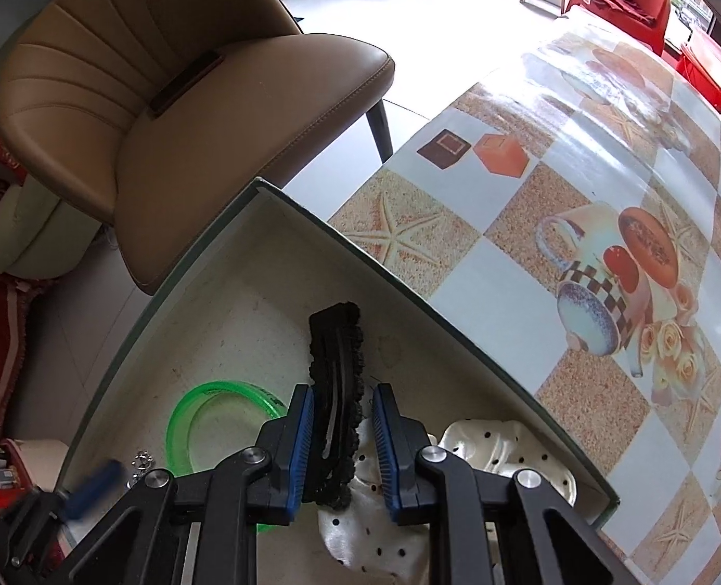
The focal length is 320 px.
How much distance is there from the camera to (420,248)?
151mm

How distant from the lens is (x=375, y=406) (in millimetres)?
107

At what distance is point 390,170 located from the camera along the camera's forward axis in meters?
0.165

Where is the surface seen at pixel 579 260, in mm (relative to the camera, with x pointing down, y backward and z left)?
(-18, -135, -112)

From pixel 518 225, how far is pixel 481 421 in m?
0.096

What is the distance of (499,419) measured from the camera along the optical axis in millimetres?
115

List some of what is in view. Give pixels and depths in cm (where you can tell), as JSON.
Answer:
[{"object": "scrunchie", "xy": [500, 446], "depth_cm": 10.4}, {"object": "bangle", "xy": [216, 412]}, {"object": "black hair clip", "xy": [336, 370], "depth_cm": 12.4}, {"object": "patterned cloth", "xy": [609, 194]}]

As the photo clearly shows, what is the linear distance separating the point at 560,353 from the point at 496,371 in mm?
55

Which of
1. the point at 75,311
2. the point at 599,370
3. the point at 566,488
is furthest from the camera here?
the point at 75,311

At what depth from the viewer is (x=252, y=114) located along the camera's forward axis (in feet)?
1.214

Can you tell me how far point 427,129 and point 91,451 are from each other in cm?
29.9

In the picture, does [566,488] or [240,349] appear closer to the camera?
[566,488]

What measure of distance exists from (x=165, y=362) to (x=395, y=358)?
0.128m

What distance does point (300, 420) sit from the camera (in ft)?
0.306

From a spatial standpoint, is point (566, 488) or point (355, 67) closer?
point (566, 488)

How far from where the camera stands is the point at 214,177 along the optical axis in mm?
353

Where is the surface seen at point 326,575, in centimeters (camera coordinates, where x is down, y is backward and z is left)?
(14.1, -11.2, 1.4)

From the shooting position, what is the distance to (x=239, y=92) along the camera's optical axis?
0.391 meters
